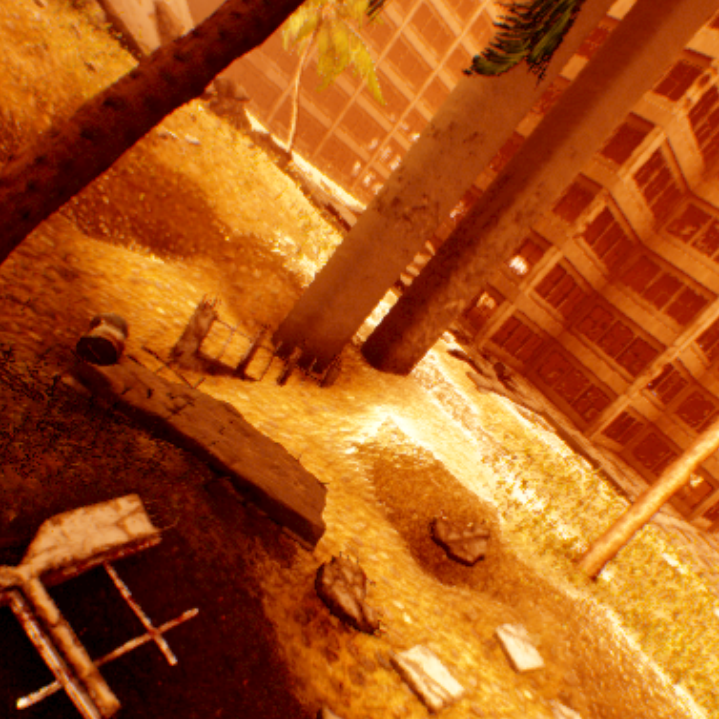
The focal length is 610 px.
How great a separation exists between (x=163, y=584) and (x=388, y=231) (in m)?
10.9

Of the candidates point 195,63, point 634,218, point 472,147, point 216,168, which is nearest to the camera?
point 195,63

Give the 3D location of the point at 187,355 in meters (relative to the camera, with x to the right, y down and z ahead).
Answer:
(-3.26, 0.01, 12.02)

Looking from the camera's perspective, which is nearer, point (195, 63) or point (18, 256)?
point (195, 63)

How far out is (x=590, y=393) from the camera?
39.5m

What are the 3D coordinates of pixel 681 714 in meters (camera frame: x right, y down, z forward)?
(6.17, 6.77, 10.56)

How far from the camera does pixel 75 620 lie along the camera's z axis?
480 centimetres

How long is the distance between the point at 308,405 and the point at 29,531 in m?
9.76

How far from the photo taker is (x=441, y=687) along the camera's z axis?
779 centimetres

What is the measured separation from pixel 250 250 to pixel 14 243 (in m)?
14.4

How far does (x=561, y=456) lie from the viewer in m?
19.8

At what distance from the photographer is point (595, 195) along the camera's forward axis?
88.7 feet

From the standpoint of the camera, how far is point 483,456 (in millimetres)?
16516

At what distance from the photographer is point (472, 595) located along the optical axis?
427 inches

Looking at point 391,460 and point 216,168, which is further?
point 216,168

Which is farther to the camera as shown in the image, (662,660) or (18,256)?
(662,660)

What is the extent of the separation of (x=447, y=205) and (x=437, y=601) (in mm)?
9388

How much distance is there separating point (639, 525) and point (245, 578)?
9517mm

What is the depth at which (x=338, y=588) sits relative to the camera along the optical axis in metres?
7.86

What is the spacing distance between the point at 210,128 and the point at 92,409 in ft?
52.4

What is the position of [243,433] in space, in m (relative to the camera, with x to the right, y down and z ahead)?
(-1.79, 1.21, 9.53)

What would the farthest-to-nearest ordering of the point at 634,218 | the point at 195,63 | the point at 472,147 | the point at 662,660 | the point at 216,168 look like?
the point at 634,218 > the point at 216,168 > the point at 472,147 > the point at 662,660 > the point at 195,63

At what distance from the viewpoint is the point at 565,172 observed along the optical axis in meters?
16.6
